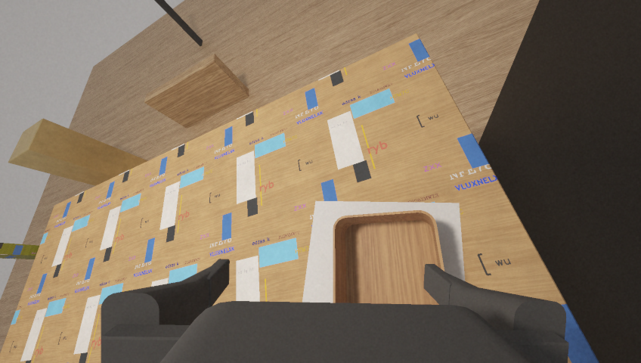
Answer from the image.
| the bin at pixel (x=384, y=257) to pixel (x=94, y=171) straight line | 260.1 cm |
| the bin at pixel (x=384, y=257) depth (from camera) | 41.4 cm |
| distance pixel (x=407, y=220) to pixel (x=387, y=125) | 21.6 cm |
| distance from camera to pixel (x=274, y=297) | 47.3 cm |
